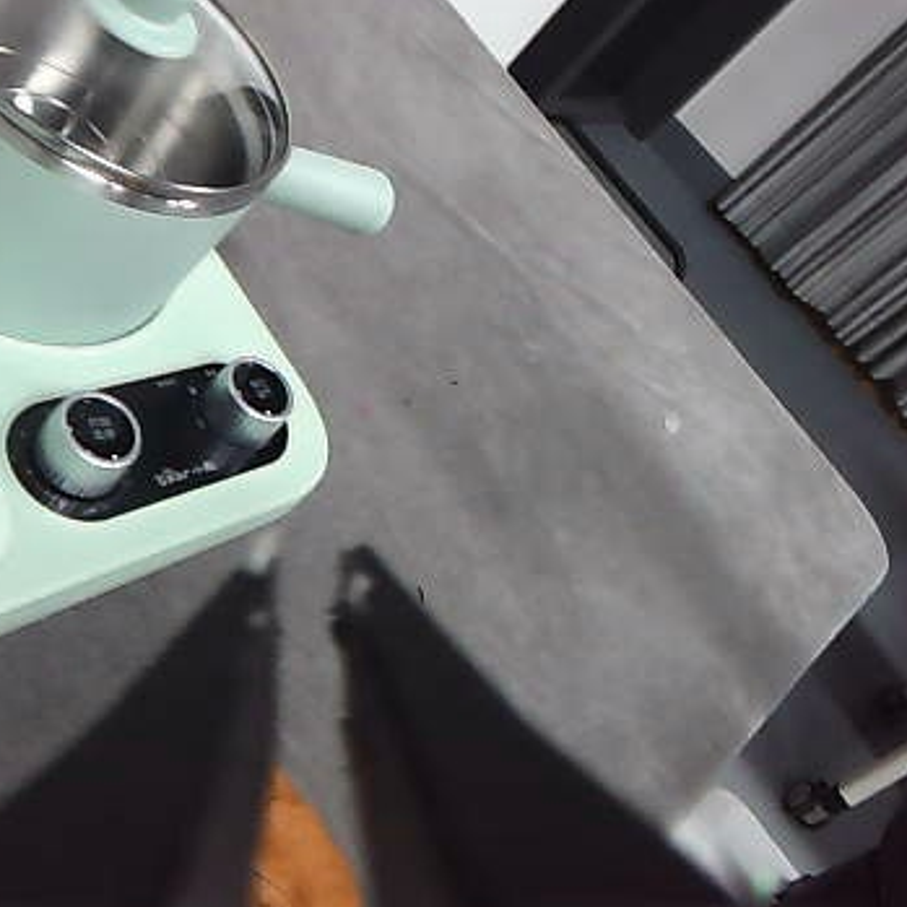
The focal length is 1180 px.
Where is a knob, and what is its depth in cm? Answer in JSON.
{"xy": [87, 435], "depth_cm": 40.5}
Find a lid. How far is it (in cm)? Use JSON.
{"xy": [79, 32], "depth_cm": 42.0}
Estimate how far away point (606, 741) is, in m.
0.58
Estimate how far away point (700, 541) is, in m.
0.74
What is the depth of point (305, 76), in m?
0.84
